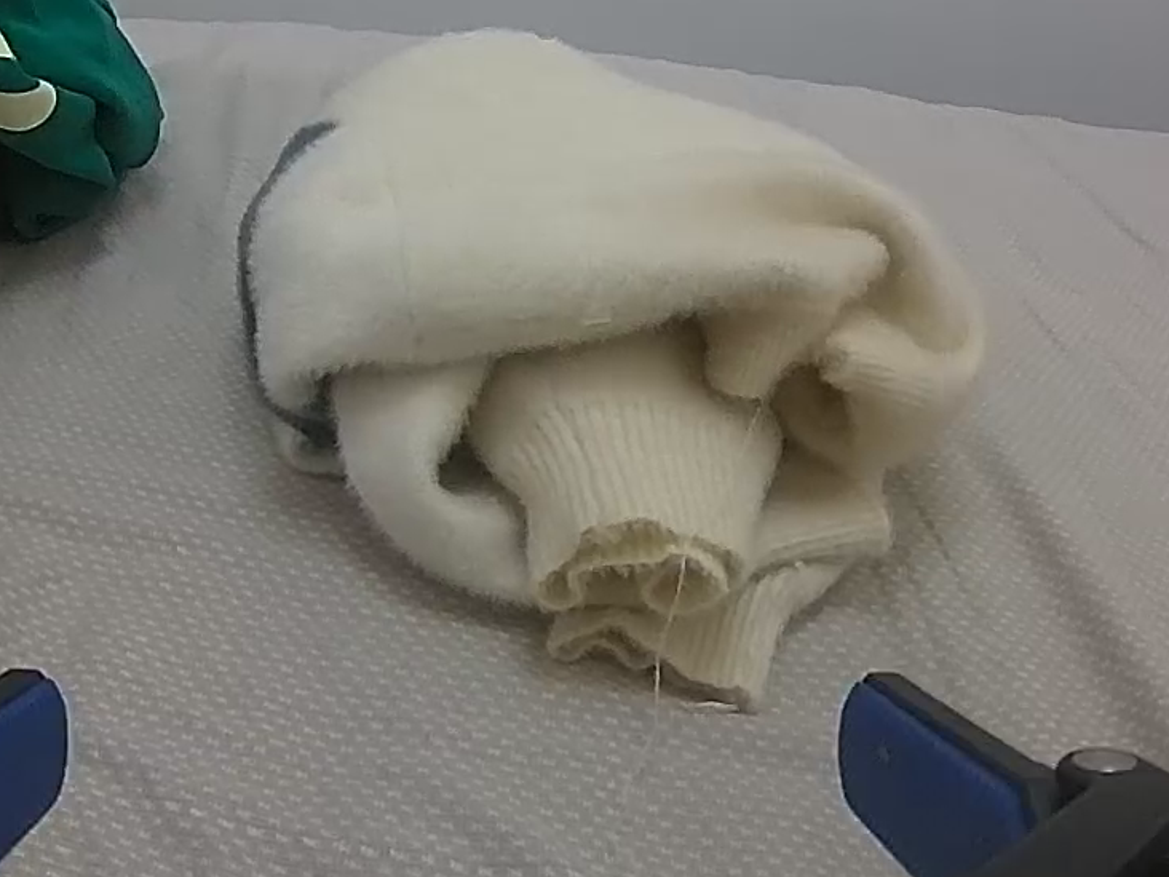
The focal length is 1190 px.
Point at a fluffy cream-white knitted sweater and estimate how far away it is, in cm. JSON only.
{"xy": [614, 344], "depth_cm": 40.0}
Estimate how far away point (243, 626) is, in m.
0.39
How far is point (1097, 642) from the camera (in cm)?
39.9
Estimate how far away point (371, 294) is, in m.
0.40
